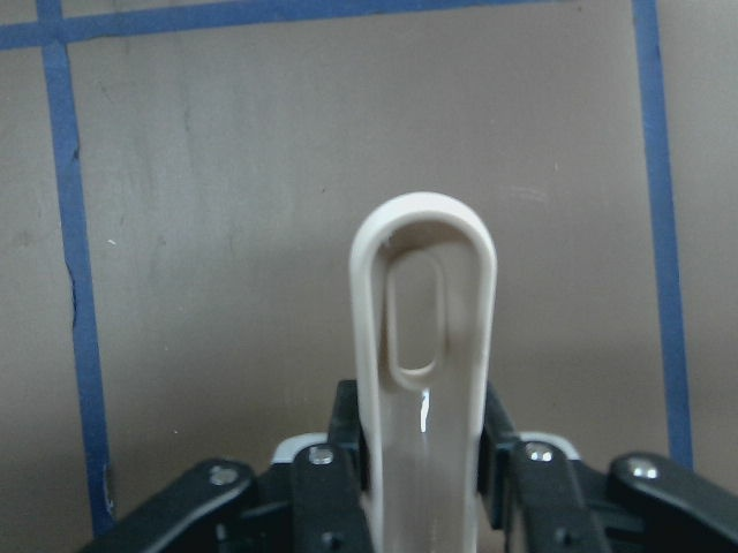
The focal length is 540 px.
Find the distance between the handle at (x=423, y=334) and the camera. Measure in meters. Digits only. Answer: 0.219
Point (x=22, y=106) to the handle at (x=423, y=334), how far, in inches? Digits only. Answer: 7.3
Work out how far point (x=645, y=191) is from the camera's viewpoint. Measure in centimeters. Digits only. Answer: 22.0
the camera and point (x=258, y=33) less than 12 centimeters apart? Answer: no
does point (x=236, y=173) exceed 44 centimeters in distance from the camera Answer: no
